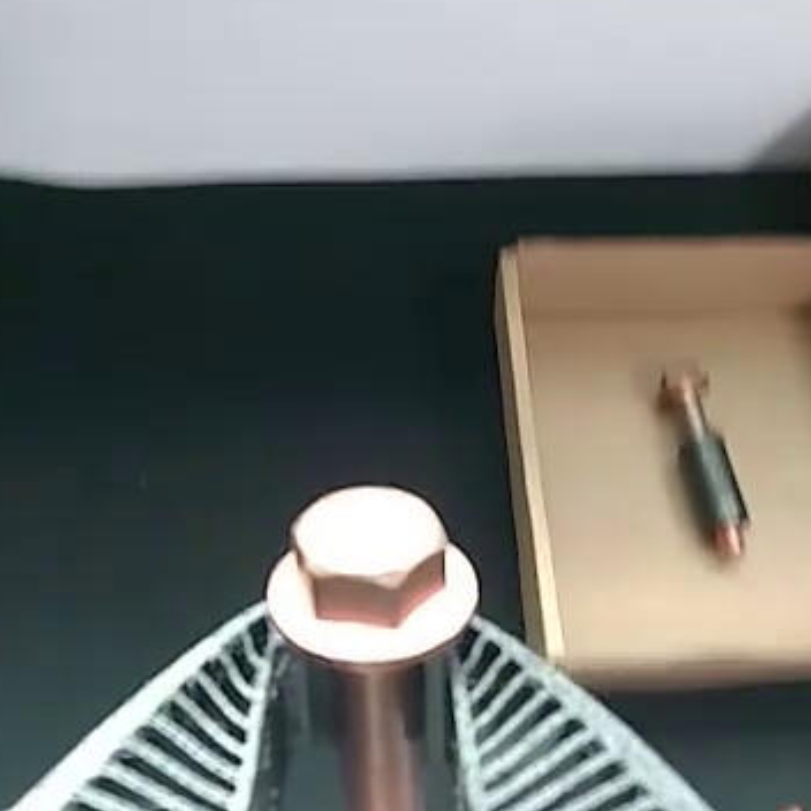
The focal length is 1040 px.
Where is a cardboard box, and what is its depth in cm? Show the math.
Position in the image: (540, 482)
Edges: (732, 238), (759, 679)
Span in the image = sqrt((759 - 732)**2 + (679 - 238)**2) = 442 px
Physical span ~ 16.2 cm
Distance = focal length * physical span / span in the image = 1040 * 16.2 / 442 = 38.1 cm
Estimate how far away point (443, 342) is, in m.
0.41
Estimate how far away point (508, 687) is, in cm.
10.7
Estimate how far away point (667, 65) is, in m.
0.41
